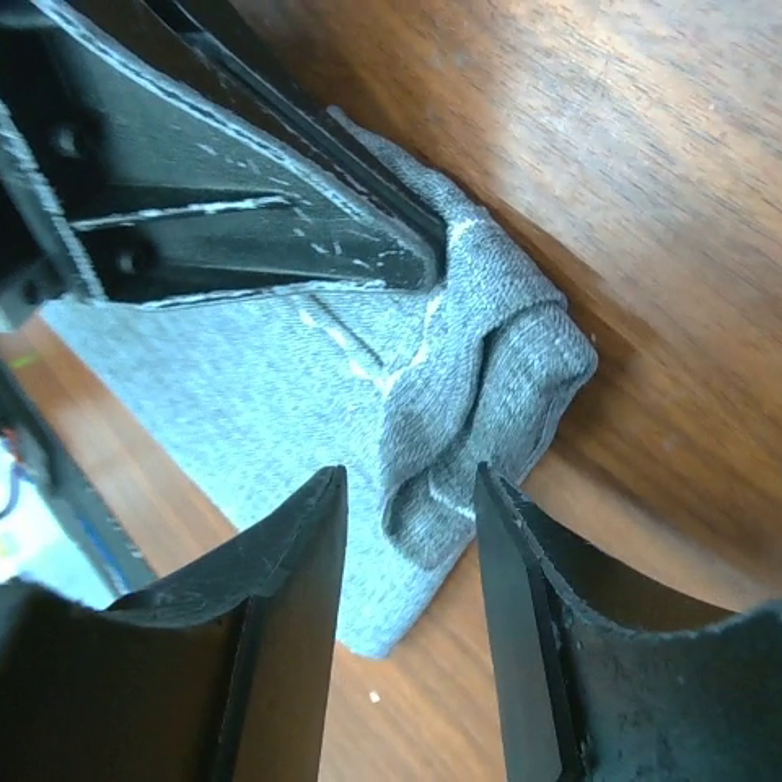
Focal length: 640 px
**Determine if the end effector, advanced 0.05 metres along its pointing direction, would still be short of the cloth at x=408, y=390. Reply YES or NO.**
NO.

